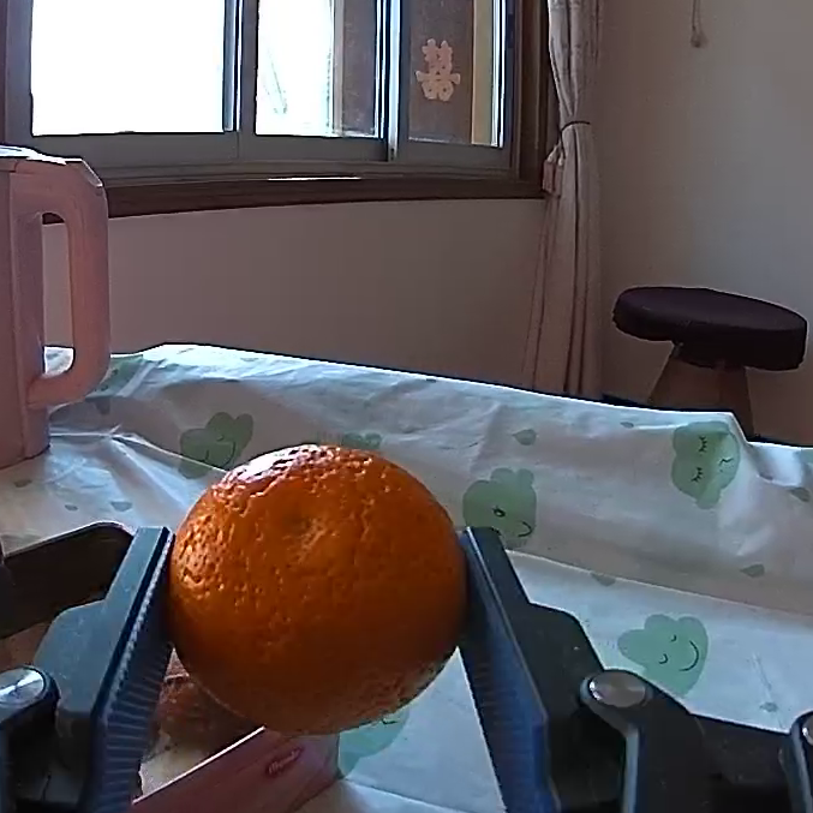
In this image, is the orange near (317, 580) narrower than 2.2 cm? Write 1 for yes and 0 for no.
0
